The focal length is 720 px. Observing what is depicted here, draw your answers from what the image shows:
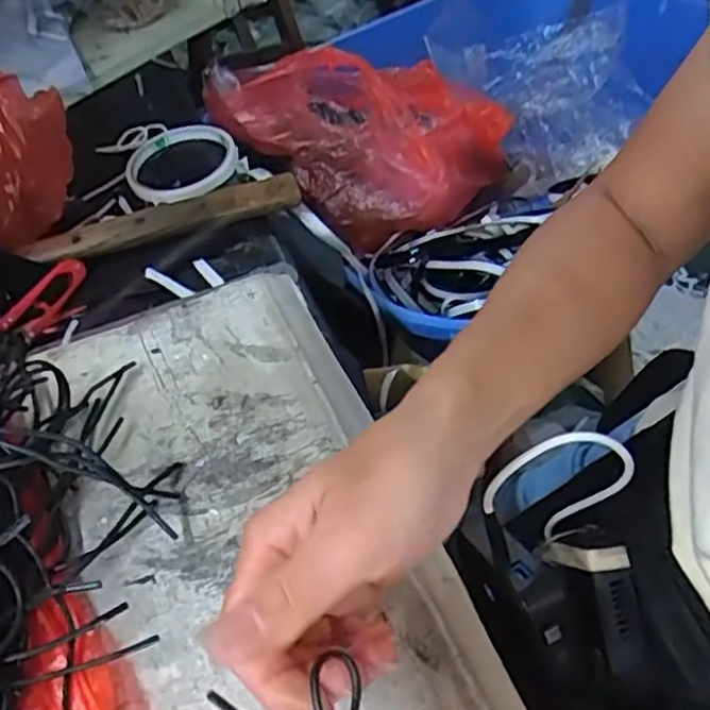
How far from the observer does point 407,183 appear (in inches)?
27.62

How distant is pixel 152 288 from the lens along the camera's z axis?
47.5 centimetres

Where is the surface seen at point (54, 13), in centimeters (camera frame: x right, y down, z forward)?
(-26.6, -30.3, 63.8)

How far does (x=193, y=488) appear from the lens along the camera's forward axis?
34.7 cm

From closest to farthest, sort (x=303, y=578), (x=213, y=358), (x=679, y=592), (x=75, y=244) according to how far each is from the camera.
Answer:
(x=303, y=578) → (x=679, y=592) → (x=213, y=358) → (x=75, y=244)

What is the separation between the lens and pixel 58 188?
19.19 inches

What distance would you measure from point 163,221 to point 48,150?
84 mm

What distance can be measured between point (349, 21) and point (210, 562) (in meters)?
2.098

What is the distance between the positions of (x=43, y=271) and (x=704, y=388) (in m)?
0.401

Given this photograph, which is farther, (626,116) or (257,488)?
(626,116)

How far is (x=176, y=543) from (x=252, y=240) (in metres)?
0.238

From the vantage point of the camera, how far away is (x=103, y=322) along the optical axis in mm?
461

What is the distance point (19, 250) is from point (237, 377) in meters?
0.197

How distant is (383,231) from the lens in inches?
29.92

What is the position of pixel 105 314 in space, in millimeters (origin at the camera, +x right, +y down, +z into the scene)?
(-160, -26, 463)

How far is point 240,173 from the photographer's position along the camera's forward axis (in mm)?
565

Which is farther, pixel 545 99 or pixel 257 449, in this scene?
pixel 545 99

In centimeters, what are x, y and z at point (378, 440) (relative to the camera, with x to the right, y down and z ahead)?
(0.9, 3.0, 25.7)

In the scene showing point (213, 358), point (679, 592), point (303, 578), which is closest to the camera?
point (303, 578)

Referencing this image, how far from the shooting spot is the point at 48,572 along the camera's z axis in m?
0.315

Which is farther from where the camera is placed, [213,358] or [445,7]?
[445,7]

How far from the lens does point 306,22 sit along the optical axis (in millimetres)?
2113

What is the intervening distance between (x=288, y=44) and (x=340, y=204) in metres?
1.253
